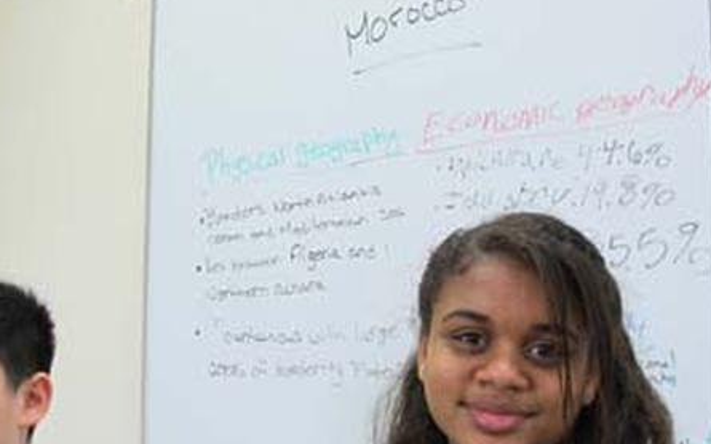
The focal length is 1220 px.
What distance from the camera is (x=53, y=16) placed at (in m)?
2.67

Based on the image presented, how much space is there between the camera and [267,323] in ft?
6.75

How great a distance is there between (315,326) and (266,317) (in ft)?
0.40

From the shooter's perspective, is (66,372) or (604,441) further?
(66,372)

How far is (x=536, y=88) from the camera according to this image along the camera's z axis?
1.72 metres

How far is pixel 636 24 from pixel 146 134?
109 centimetres

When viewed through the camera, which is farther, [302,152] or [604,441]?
[302,152]

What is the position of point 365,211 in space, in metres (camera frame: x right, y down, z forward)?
(0.02, -0.02, 1.92)

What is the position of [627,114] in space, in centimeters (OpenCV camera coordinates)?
(36, -14, 162)

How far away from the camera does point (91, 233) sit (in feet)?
8.14

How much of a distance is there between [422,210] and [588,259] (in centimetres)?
71

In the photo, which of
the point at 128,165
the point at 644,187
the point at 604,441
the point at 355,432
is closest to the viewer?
the point at 604,441

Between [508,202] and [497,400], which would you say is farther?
[508,202]

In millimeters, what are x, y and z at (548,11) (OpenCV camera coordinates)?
(273, -296, 1725)

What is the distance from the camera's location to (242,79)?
7.13 ft

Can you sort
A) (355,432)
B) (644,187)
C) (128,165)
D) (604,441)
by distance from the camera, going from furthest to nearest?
(128,165) > (355,432) > (644,187) > (604,441)

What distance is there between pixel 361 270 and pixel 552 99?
0.42 metres

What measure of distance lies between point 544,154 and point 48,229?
1.29 m

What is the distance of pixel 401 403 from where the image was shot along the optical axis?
131 cm

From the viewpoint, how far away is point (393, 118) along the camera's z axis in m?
1.90

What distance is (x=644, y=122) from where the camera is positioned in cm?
160

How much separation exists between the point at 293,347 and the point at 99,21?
0.93 metres

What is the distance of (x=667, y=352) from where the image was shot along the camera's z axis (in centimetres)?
154
